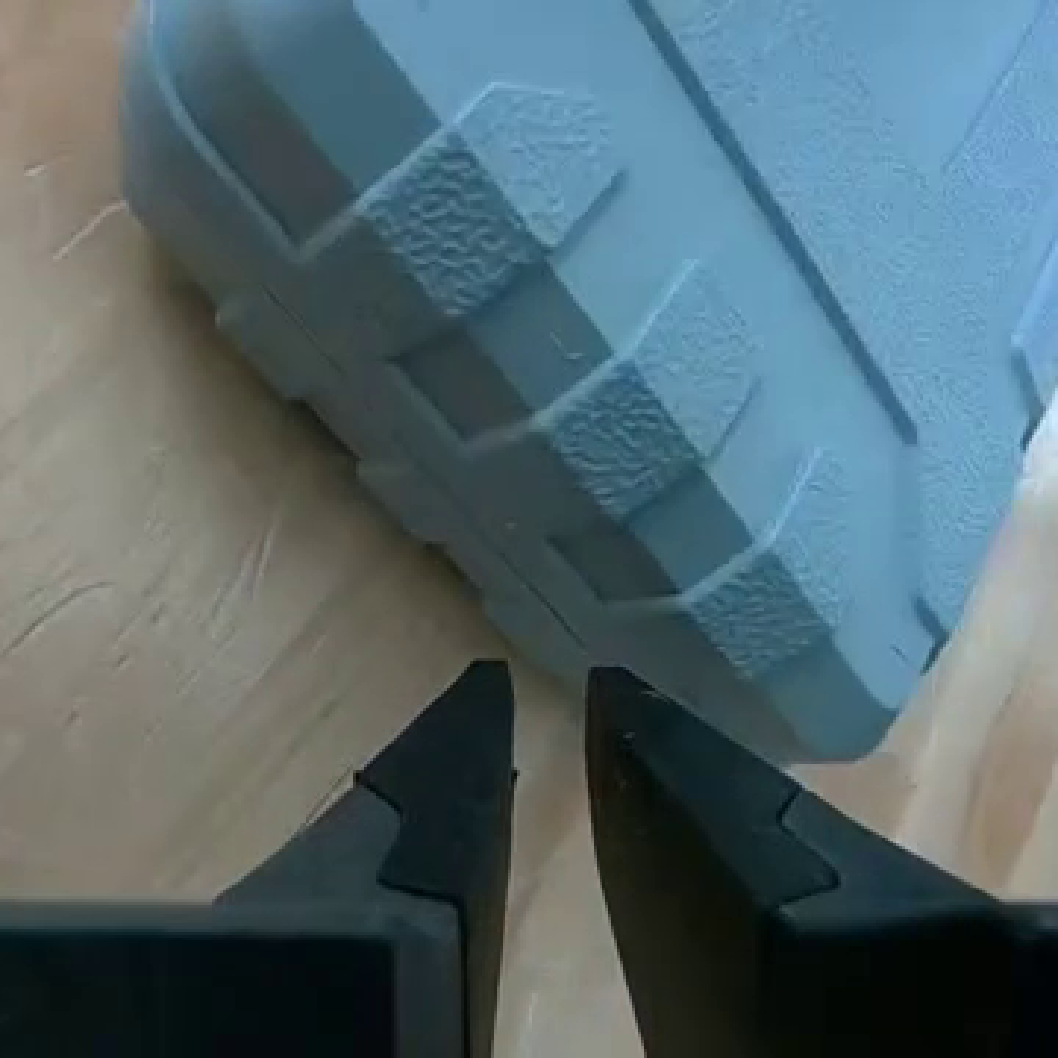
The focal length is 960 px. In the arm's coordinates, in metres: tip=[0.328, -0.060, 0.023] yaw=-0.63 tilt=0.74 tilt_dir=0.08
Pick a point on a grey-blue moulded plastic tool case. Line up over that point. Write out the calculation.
Grey-blue moulded plastic tool case: at (653, 254)
Going straight down, the gripper lands at: (404, 694)
Error right in the picture ~ -0.005 m (measured in the arm's xy plane; from this camera angle, the point appears right of the landing spot)
Error up in the picture ~ 0.044 m
Picture right, in the arm's axes = (cos(yaw), sin(yaw)) = (cos(-0.63), sin(-0.63)) = (0.808, -0.589)
Picture up, in the arm's axes = (-sin(yaw), cos(yaw)) = (0.589, 0.808)
Move = error right * picture right + error up * picture up = -0.005 * (0.808, -0.589) + 0.044 * (0.589, 0.808) = (0.022, 0.038) m
Goal = tip + move = (0.328, -0.060) + (0.022, 0.038) = (0.350, -0.022) m
Distance to move = sqrt(0.022**2 + 0.038**2) = 0.044 m
Lined up before moving (within 0.02 m)? 0.044 >= 0.02, so no
